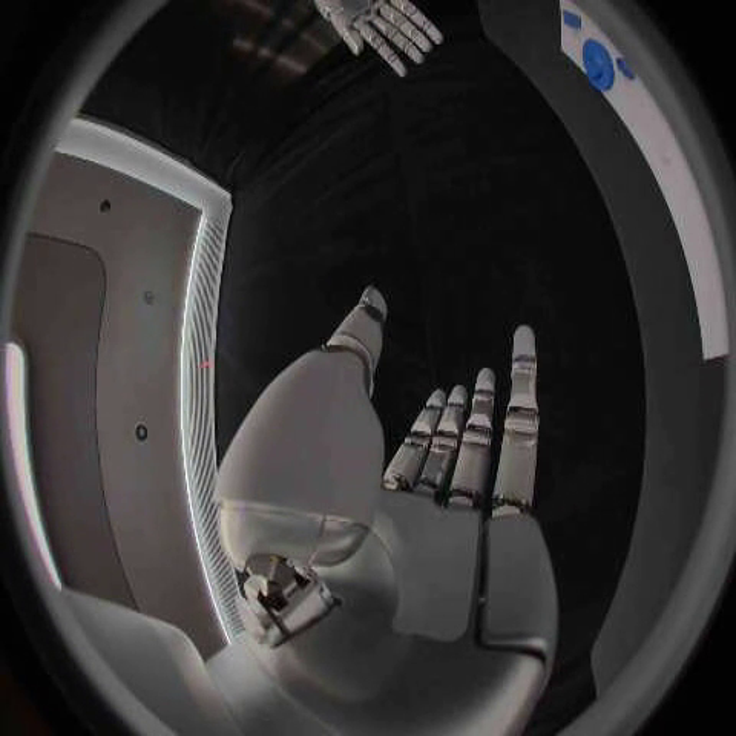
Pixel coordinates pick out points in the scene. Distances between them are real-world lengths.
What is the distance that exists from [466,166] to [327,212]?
0.494 m

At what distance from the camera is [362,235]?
2.006 ft

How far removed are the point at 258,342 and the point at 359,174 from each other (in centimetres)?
68.2

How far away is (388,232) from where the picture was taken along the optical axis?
57.3 cm

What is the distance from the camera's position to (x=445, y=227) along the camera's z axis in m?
0.501

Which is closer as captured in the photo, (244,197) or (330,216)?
(330,216)

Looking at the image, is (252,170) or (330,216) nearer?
(330,216)

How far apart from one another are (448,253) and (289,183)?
2.686ft

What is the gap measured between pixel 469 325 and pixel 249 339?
2.951 ft

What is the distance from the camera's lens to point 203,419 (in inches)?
38.61

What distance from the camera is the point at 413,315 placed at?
21.22 inches

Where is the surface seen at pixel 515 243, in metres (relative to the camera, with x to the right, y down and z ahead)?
(0.363, -0.261, 0.420)

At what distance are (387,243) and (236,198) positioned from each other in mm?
1250

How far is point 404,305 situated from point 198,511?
1437 millimetres

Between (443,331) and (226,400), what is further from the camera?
(226,400)

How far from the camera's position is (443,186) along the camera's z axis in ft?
1.636

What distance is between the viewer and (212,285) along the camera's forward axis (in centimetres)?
102.6

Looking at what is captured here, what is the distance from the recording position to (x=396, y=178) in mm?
563

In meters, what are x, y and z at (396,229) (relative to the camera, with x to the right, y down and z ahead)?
(0.069, -0.336, 0.564)

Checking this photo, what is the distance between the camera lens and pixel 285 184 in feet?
2.656

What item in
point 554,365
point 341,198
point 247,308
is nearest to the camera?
point 554,365

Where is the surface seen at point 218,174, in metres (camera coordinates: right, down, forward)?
(-1.047, -1.071, 0.941)

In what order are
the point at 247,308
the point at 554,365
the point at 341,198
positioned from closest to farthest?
the point at 554,365 → the point at 341,198 → the point at 247,308
